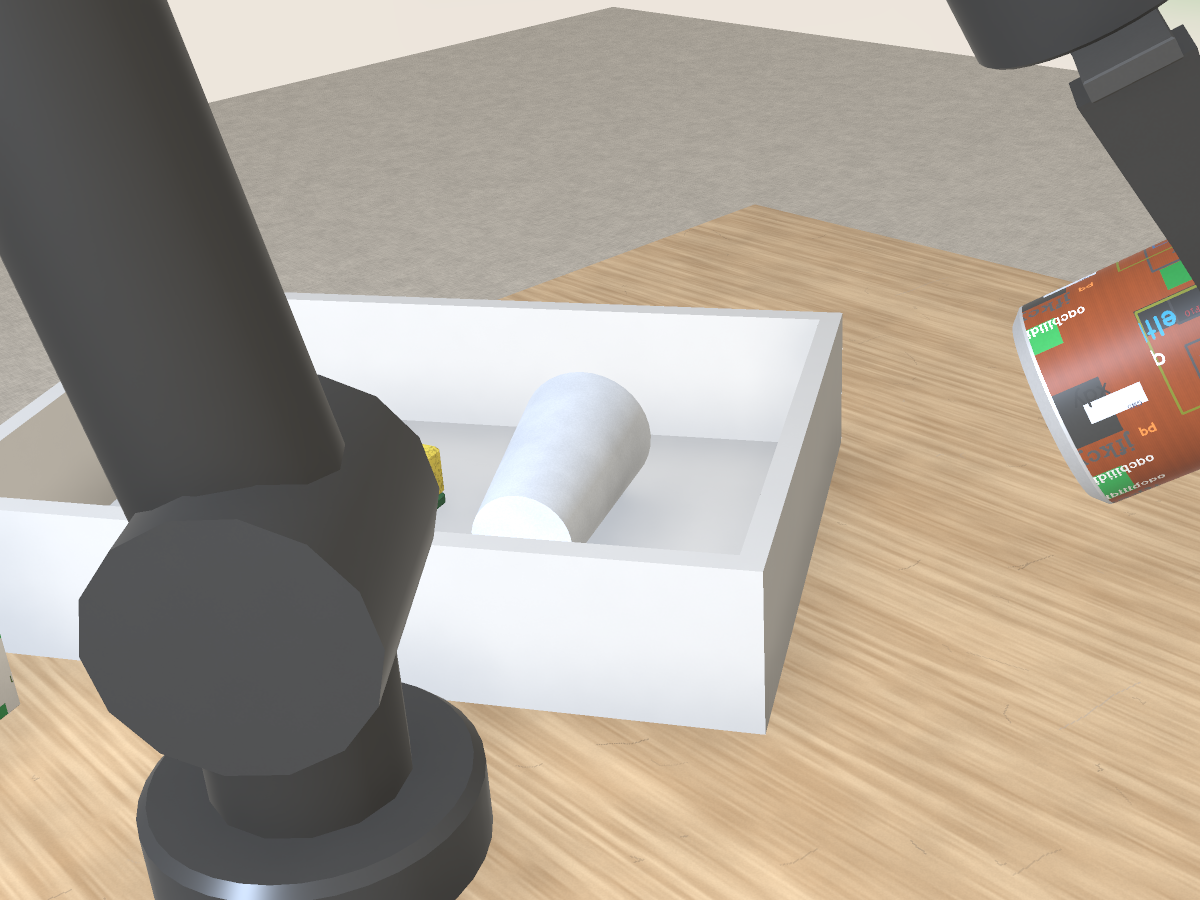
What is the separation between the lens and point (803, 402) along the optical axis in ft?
2.26

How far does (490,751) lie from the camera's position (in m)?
0.59

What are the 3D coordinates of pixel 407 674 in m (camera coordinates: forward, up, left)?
(0.627, -0.093, 0.080)

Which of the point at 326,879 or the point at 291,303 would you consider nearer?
the point at 326,879

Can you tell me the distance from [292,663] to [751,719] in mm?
211

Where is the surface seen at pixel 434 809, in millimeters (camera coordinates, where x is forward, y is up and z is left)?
(513, -122, 56)

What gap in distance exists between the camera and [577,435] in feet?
2.31

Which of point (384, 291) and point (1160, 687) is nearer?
point (1160, 687)

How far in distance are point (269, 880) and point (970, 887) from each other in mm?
234

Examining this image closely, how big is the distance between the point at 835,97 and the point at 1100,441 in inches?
190.51

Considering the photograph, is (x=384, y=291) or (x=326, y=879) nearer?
(x=326, y=879)

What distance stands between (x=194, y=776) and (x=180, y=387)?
171mm

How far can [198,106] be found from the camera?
0.43 meters

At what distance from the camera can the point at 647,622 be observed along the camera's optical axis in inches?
23.00

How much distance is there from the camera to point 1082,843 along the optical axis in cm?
52.9

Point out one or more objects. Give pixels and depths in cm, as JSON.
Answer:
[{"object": "cup", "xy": [566, 461], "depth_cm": 68.5}]

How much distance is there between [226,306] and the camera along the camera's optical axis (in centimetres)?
43.4

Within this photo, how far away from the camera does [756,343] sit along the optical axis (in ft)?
2.60
